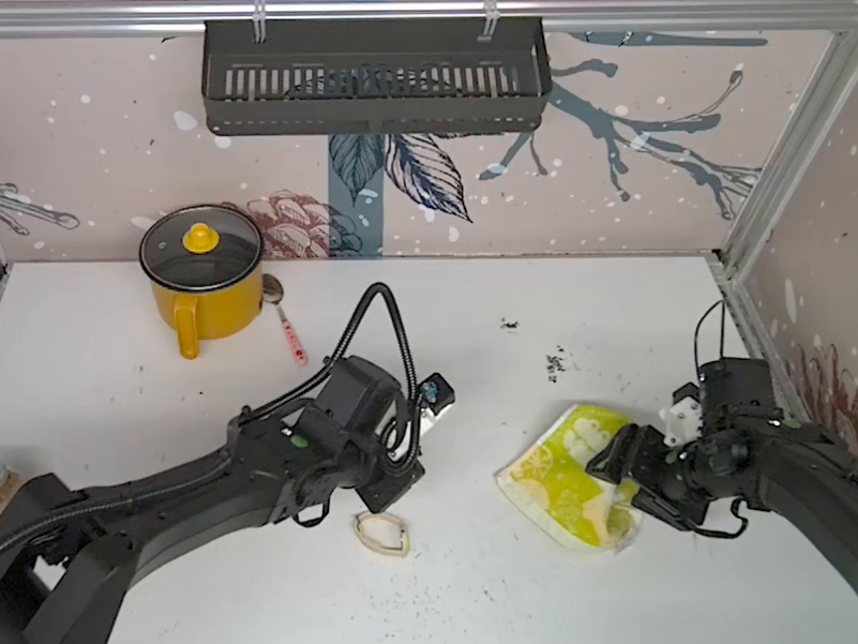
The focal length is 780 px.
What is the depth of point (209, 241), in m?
1.076
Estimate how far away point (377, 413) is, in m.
0.710
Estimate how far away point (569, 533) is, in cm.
90.9
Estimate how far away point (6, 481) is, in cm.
88.3
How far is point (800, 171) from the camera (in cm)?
111.0
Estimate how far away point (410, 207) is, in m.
1.205
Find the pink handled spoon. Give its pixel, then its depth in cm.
(272, 288), 118.7 cm
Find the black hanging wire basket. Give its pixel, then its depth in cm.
(370, 80), 106.2 cm
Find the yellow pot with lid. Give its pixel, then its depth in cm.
(202, 263), 110.4 cm
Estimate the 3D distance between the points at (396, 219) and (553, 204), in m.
0.242
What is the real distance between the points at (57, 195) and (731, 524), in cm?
98.2
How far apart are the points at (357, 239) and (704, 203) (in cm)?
53.6
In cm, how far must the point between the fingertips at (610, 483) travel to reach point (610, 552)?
9.0
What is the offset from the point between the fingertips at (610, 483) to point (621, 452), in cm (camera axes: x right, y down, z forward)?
-1.7, -4.9, -7.9
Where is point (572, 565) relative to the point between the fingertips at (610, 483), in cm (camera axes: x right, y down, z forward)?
-3.9, 9.9, 1.6
